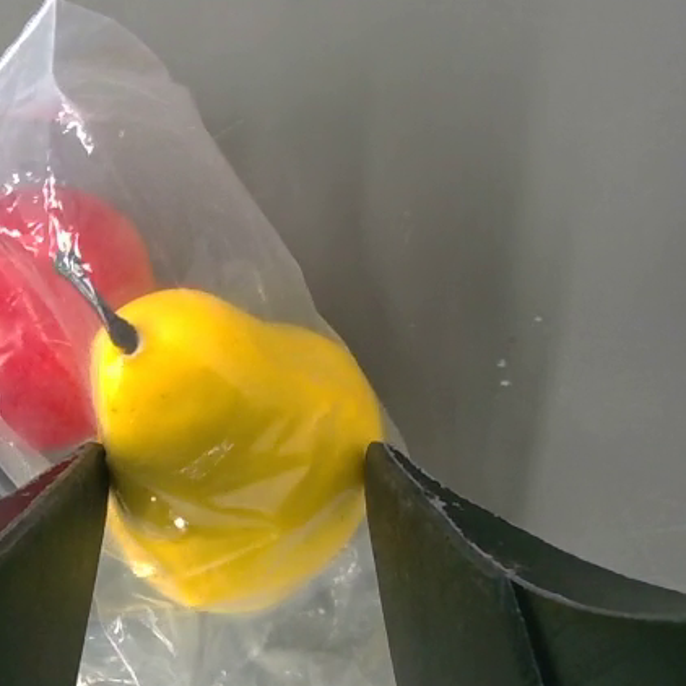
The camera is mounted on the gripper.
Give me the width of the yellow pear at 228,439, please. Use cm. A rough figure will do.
roughly 6 centimeters
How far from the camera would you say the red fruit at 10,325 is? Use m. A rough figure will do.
roughly 0.16 meters
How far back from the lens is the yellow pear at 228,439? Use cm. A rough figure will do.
roughly 14 centimeters
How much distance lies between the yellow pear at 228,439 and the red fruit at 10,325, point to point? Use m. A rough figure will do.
roughly 0.07 meters
